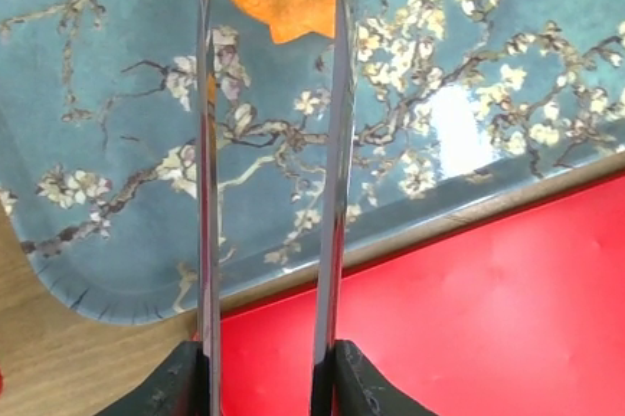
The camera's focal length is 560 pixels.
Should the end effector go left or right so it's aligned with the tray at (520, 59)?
right
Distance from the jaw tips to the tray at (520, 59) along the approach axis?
roughly 15.0 centimeters
